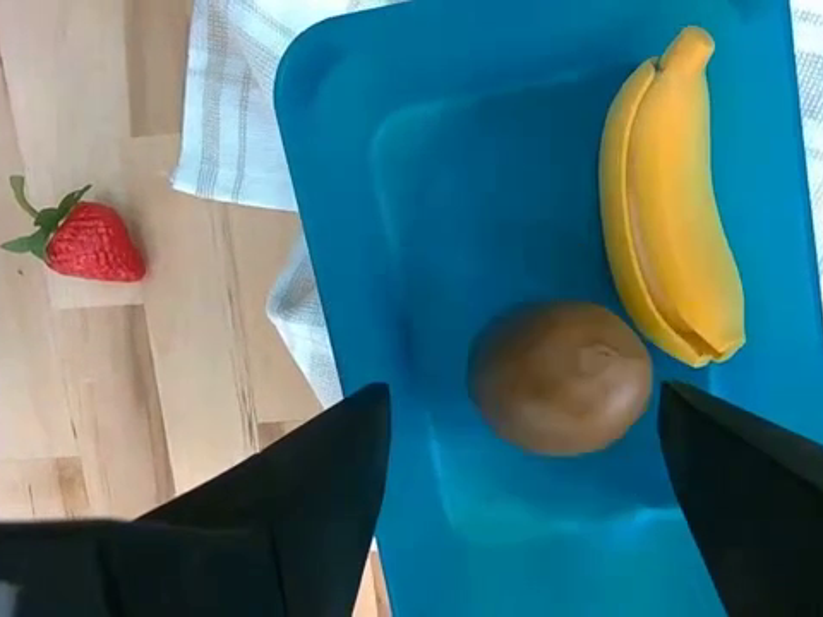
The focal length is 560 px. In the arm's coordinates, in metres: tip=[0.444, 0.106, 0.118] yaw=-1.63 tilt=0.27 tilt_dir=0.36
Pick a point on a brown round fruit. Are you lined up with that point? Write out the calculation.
Brown round fruit: at (563, 377)
Spot straight below the gripper: (535, 360)
Gap right in the picture ~ 0.007 m
Gap up in the picture ~ -0.005 m
Picture right, in the arm's axes = (cos(yaw), sin(yaw)) = (cos(-1.63), sin(-1.63)) = (-0.059, -0.998)
Picture up, in the arm's axes = (-sin(yaw), cos(yaw)) = (0.998, -0.059)
Move = gap right * picture right + gap up * picture up = 0.007 * (-0.059, -0.998) + (-0.005) * (0.998, -0.059) = (-0.005, -0.007) m
New position = tip + move = (0.444, 0.106) + (-0.005, -0.007) = (0.439, 0.099) m
Length of the move = sqrt((-0.005)**2 + (-0.007)**2) = 0.009 m
Lined up (within 0.02 m)? 0.009 < 0.02, so yes
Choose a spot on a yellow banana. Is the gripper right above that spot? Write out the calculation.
Yellow banana: at (674, 206)
Spot straight below the gripper: (535, 360)
Gap right in the picture ~ 0.040 m
Gap up in the picture ~ 0.043 m
Picture right, in the arm's axes = (cos(yaw), sin(yaw)) = (cos(-1.63), sin(-1.63)) = (-0.059, -0.998)
Picture up, in the arm's axes = (-sin(yaw), cos(yaw)) = (0.998, -0.059)
Move = gap right * picture right + gap up * picture up = 0.040 * (-0.059, -0.998) + 0.043 * (0.998, -0.059) = (0.041, -0.042) m
New position = tip + move = (0.444, 0.106) + (0.041, -0.042) = (0.485, 0.064) m
Length of the move = sqrt(0.041**2 + (-0.042)**2) = 0.059 m
Lined up (within 0.02 m)? 0.059 >= 0.02, so no
